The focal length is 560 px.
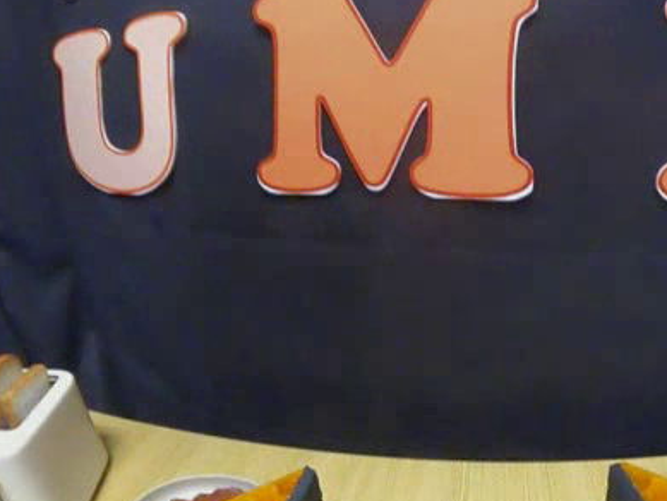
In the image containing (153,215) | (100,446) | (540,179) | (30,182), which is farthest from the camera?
(30,182)

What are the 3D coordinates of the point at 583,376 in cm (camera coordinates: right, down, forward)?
(32.6, 19.6, 67.7)

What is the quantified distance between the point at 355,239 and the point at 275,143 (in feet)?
0.590

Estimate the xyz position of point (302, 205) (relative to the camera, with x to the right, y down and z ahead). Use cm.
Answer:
(-4.2, -6.8, 74.3)

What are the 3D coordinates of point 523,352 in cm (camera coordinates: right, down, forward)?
(24.5, 15.6, 69.6)

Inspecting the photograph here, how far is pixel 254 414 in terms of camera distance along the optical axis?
2.928 feet

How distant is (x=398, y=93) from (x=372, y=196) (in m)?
0.151

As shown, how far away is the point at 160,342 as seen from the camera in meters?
0.920

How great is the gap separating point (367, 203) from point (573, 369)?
37.0 centimetres

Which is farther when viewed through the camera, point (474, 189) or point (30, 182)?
point (30, 182)

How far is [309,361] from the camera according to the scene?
0.815 m

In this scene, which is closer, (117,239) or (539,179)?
(539,179)

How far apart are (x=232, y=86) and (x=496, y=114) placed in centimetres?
35.4

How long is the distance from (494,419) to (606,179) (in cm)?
41.3

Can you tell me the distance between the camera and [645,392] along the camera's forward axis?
0.652m

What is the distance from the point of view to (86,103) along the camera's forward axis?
2.721 ft

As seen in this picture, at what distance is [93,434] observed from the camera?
0.695 m

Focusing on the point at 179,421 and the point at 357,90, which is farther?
the point at 179,421

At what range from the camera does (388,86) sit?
65.1 cm

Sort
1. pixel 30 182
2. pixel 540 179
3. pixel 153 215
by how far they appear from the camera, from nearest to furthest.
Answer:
pixel 540 179 → pixel 153 215 → pixel 30 182

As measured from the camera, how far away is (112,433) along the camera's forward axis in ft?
2.713

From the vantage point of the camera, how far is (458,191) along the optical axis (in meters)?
0.658

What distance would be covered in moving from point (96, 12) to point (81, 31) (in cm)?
4.6
